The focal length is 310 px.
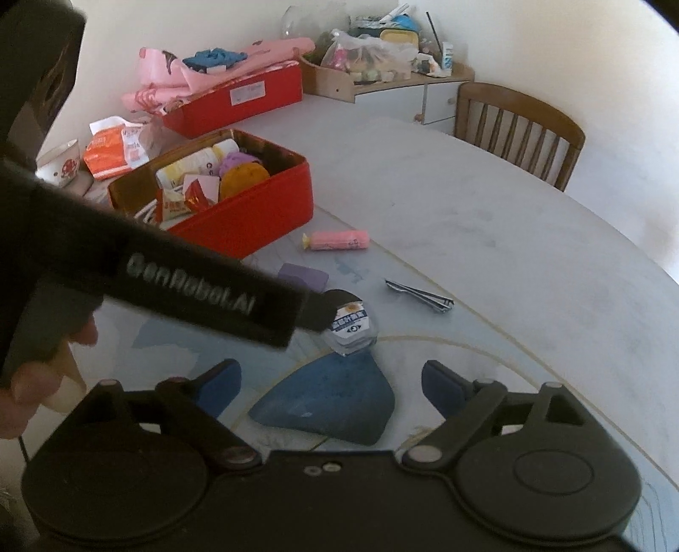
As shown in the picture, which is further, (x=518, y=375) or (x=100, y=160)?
(x=100, y=160)

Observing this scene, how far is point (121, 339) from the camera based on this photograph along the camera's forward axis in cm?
22.7

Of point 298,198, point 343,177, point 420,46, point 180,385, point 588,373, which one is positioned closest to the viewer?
point 180,385

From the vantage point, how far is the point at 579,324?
21.8 centimetres

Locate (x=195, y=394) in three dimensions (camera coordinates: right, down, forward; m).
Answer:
(-0.042, 0.031, 0.087)

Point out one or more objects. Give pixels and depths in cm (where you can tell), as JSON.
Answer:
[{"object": "jar", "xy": [350, 331], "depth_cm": 21.0}, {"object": "orange packet", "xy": [115, 153], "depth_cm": 41.1}, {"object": "bowl", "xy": [60, 164]}, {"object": "wooden chair", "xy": [518, 132], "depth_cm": 80.8}]

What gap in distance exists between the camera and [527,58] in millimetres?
651

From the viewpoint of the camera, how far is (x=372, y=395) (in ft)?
0.642

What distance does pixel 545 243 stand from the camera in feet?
0.943

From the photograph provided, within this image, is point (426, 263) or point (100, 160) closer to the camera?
point (426, 263)

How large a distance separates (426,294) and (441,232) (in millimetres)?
93

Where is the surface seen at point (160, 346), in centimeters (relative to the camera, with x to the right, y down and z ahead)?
(-13.6, 4.4, 22.2)

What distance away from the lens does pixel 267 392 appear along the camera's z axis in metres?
0.199

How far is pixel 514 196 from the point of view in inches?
13.57

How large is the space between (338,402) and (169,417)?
5.43 inches

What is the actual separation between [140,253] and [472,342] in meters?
0.218

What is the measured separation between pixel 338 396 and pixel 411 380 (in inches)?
1.98

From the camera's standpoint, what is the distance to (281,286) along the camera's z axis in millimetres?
90
